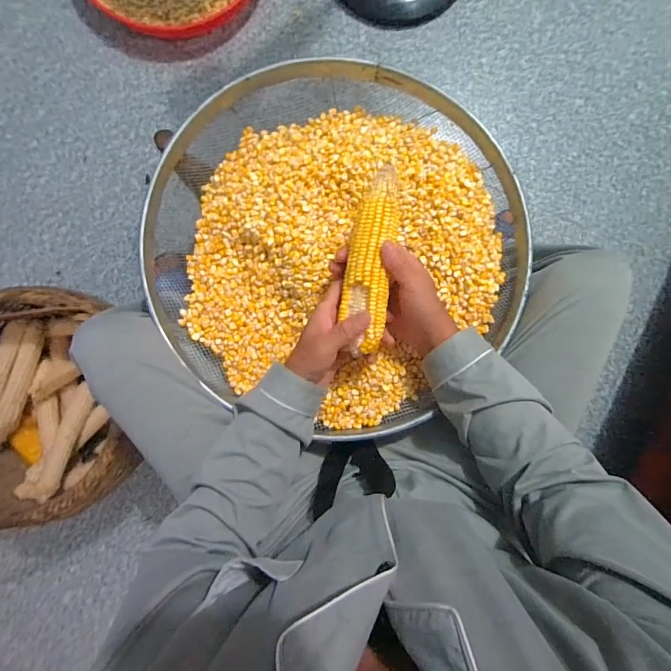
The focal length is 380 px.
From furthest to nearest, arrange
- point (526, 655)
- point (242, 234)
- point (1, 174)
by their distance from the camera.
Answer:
point (1, 174) → point (242, 234) → point (526, 655)

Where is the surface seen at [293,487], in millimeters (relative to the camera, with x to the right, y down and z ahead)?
(-53, 190, 482)

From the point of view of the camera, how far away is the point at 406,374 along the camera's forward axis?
52.3cm

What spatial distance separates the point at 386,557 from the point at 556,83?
1.093 meters

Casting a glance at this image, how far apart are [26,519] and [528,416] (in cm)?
71.3

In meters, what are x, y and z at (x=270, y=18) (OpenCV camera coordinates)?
(-0.154, -0.750, 0.909)

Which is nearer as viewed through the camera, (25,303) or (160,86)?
(25,303)

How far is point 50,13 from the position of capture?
0.905 metres

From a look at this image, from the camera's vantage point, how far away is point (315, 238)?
511 mm

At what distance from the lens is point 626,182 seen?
914 millimetres

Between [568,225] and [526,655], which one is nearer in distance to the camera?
[526,655]

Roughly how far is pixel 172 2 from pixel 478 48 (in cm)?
72.0

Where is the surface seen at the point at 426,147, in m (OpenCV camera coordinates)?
(0.130, -0.268, 0.547)

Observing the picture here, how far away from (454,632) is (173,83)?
3.702 ft

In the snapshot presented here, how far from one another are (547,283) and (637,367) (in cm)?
66.4

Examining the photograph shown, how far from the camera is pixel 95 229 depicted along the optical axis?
904 millimetres

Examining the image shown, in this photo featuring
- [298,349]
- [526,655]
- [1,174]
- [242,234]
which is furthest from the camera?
[1,174]

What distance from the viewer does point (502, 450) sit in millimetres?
415

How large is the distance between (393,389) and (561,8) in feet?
3.397

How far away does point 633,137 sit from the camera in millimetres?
913

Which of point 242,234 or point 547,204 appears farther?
point 547,204

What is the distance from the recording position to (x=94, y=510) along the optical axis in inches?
34.95

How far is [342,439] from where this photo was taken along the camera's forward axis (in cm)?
48.1
